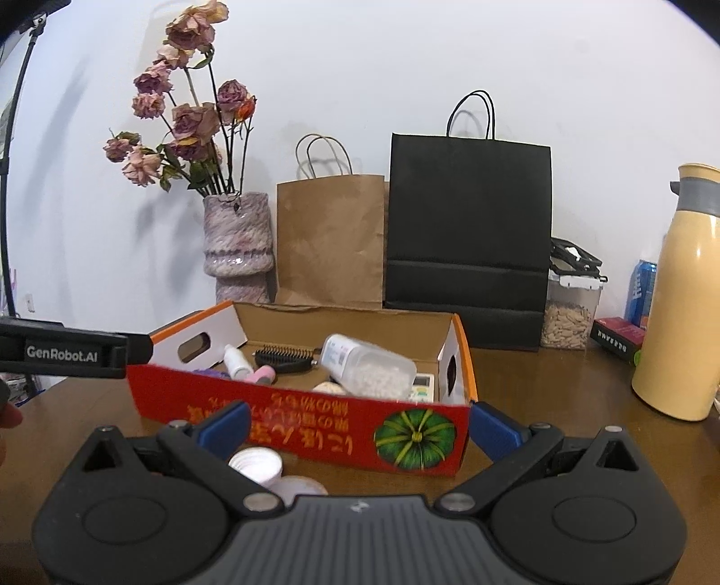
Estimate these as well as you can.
distant one of the white cap at (255, 466), the surface at (569, 537)	The white cap at (255, 466)
measured depth of the box at (315, 428)	9.5 in
real distance the box at (315, 428) to the white cap at (255, 466)	2.2 in
range the surface at (594, 88) to the surface at (194, 391)	32.0 in
far object the surface at (194, 391) vs the surface at (470, 134)	The surface at (470, 134)
